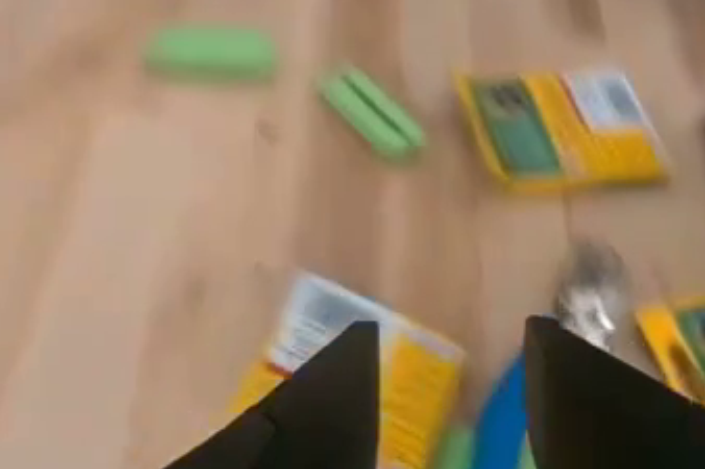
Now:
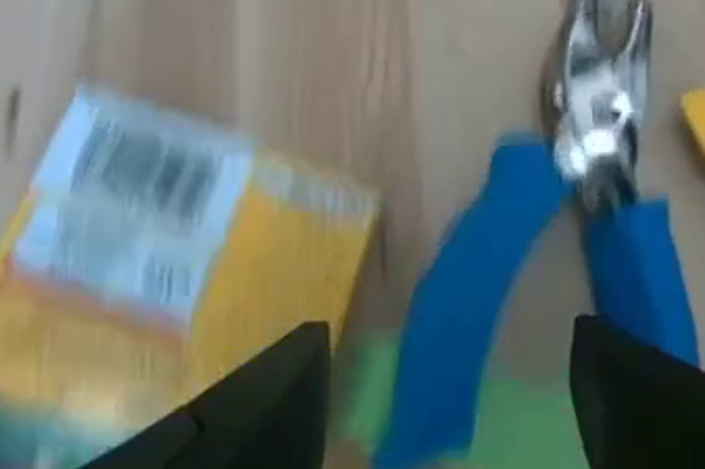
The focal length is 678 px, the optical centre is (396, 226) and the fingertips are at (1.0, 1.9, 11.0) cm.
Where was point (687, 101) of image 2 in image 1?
[639, 313]
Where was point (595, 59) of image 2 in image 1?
[586, 284]
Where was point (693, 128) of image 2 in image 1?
[642, 329]
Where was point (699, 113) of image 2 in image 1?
[646, 321]
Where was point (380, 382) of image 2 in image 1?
[463, 454]
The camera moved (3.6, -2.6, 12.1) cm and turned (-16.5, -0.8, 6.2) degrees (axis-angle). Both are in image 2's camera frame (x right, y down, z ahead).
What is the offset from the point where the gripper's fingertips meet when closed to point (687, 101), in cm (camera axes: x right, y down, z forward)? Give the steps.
In image 1: (639, 313)
Lens distortion: small
Corrected for the turn = (639, 313) rotated by (16.5, 0.8, -6.2) degrees = (650, 89)
Disparity in x = 650 - 687 = -37 px
Pixels from centre = 650 - 396 = 254 px
Depth = (focal length * move right - pixels from centre * move ahead) / disparity = (678 * 3.6 - 254 * 12.1) / (-37) = (2440.8 - 3073.4) / (-37) = -632.6 / (-37) = 17.1 cm
Right of the camera = (x - centre x) * depth / focal length = (687 - 396) * 17.1 / 678 = 7.3 cm
Down from the camera = (y - centre y) * depth / focal length = (101 - 226) * 17.1 / 678 = -3.2 cm
Offset = (right, down, depth) - fingertips = (7.3, -3.2, 17.1) - (1.0, 1.9, 11.0) = (6.3, -5.1, 6.1) cm
Between the fingers? no
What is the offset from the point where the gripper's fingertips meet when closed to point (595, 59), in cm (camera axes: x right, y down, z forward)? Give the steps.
In image 1: (586, 284)
Lens distortion: small
Corrected for the turn = (586, 284) rotated by (16.5, 0.8, -6.2) degrees = (595, 65)
Disparity in y = 65 - 59 = 6 px, too small to triangulate
Estimated depth: about 17.2 cm
Right of the camera = (x - centre x) * depth / focal length = (595 - 396) * 17.2 / 678 = 5.0 cm
Down from the camera = (y - centre y) * depth / focal length = (59 - 226) * 17.2 / 678 = -4.2 cm
Offset = (right, down, depth) - fingertips = (5.0, -4.2, 17.2) - (1.0, 1.9, 11.0) = (4.0, -6.1, 6.2) cm
Between the fingers? no
